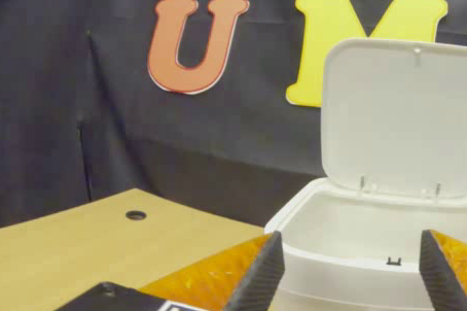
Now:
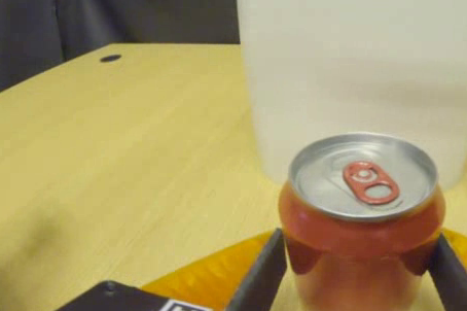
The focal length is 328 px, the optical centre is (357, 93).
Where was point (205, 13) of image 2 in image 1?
[230, 192]
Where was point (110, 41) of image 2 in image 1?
[135, 186]
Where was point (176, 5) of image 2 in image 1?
[202, 177]
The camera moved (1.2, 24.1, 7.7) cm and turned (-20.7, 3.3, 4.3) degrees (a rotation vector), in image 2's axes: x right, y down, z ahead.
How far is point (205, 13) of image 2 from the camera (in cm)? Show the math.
Same point in image 1: (230, 192)
Lens distortion: too large to triangulate
Depth by eye ≈ 69.1 cm
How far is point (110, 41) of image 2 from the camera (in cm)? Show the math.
Same point in image 1: (135, 186)
Lens distortion: too large to triangulate
Depth by eye ≈ 73.8 cm
